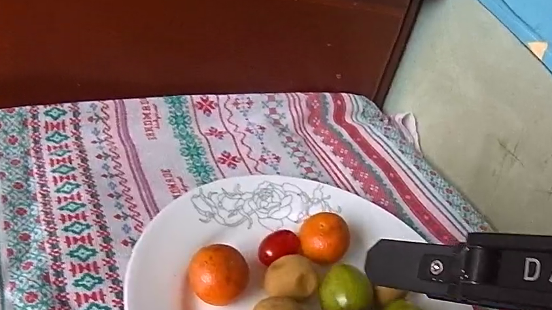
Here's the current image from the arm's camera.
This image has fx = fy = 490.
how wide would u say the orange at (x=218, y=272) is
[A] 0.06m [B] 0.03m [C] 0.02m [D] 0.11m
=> [B] 0.03m
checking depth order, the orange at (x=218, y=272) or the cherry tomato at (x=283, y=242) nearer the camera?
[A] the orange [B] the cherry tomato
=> [A] the orange
